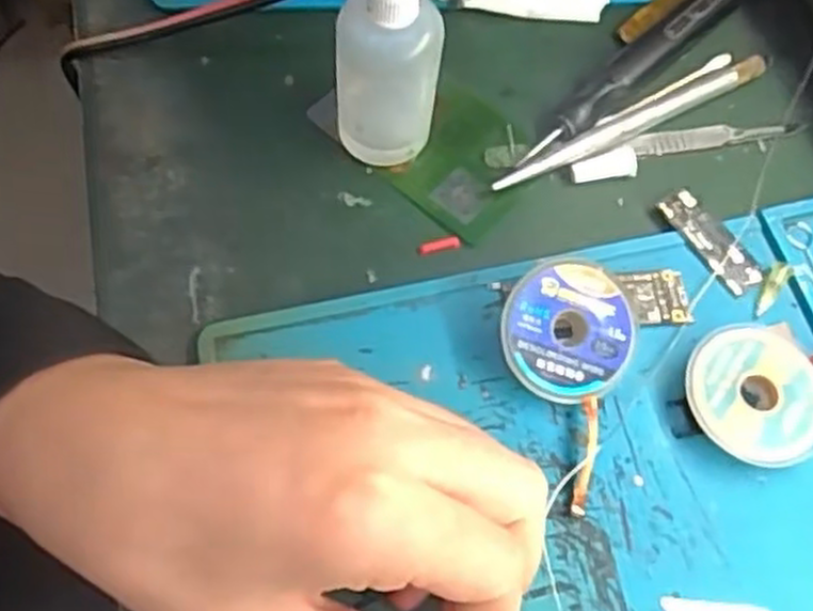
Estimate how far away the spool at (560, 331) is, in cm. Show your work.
Edges: (568, 258), (568, 406)
Physical size parallel to the image plane: about 4.9 cm
Size in the image = 406 - 258 = 148 px
Focal length: about 830 px
Depth = focal length * physical size / size in the image = 830 * 4.9 / 148 = 27.5 cm
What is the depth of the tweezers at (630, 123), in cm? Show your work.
Edges: (492, 190), (762, 56)
Physical size parallel to the image plane: about 11.6 cm
Size in the image = sqrt((762 - 492)^2 + (190 - 56)^2) = 301 px
Depth = focal length * physical size / size in the image = 830 * 11.6 / 301 = 32.0 cm
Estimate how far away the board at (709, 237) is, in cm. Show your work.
Edges: (670, 194), (754, 292)
Physical size parallel to the image plane: about 4.6 cm
Size in the image = sqrt((754 - 670)^2 + (292 - 194)^2) = 129 px
Depth = focal length * physical size / size in the image = 830 * 4.6 / 129 = 29.6 cm
